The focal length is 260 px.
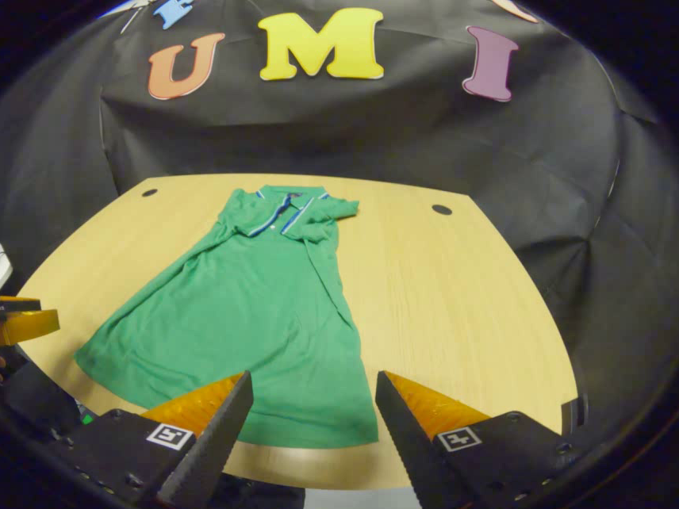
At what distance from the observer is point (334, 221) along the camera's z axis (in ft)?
1.636

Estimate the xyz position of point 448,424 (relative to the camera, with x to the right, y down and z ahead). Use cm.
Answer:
(4.9, 8.0, 7.7)

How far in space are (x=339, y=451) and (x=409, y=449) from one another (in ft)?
0.487

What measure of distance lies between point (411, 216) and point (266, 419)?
0.513 m

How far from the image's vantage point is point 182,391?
192mm

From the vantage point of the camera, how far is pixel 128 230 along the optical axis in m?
0.427

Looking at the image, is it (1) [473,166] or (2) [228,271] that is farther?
(1) [473,166]

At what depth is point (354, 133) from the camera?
64.6 centimetres

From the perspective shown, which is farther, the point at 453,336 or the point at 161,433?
the point at 453,336

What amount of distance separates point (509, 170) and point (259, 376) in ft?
2.717

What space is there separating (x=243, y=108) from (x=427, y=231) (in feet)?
2.124

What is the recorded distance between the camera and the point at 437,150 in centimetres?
64.0

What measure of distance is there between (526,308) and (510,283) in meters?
0.065

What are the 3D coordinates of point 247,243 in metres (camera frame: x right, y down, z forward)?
(-0.158, -0.024, 0.418)

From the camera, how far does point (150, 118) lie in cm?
59.5

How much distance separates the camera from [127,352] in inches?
8.17

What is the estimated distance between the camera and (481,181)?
26.44 inches

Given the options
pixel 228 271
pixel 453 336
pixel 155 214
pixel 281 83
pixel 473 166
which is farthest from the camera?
pixel 473 166

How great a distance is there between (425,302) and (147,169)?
1081 mm

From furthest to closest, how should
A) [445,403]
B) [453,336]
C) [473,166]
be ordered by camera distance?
[473,166] > [453,336] > [445,403]

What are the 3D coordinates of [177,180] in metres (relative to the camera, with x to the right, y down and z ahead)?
(-0.519, -0.285, 0.675)

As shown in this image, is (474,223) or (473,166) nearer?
(474,223)

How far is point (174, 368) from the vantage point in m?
0.213
